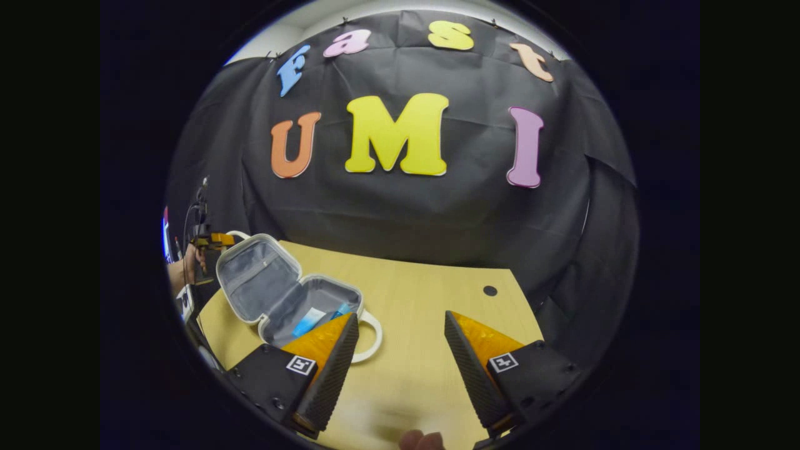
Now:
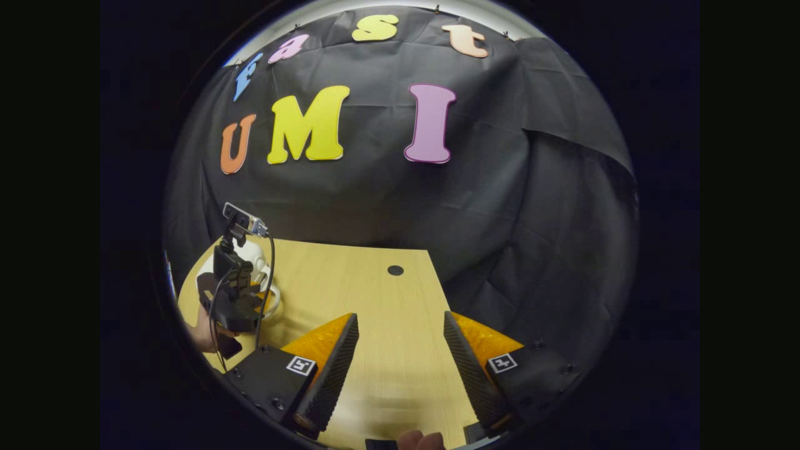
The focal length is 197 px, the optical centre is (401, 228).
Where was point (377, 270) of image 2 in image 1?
[474, 291]
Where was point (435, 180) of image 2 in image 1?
[523, 203]
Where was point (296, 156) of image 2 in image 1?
[387, 167]
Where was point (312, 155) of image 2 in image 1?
[408, 168]
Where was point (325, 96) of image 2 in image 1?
[421, 103]
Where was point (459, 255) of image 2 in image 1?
[536, 274]
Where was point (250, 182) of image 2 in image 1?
[317, 190]
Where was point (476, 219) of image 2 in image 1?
[552, 239]
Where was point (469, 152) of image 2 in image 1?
[550, 176]
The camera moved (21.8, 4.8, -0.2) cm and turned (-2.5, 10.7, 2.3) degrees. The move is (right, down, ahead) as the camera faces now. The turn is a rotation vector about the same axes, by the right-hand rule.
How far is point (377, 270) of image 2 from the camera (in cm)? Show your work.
Match in image 1: (474, 291)
Lens distortion: too large to triangulate
Depth ≈ 66.1 cm
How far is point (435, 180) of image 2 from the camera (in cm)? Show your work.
Match in image 1: (523, 203)
Lens distortion: too large to triangulate
Depth ≈ 69.9 cm
